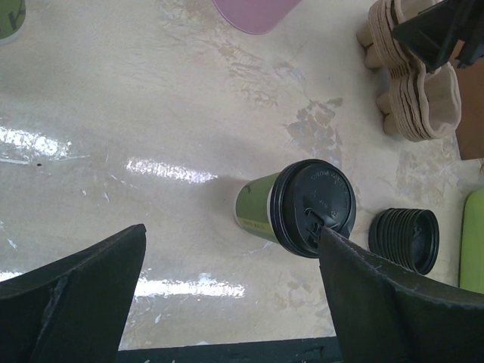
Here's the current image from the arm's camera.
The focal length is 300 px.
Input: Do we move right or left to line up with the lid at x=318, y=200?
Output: right
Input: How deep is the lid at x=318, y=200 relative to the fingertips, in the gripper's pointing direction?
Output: around 8 cm
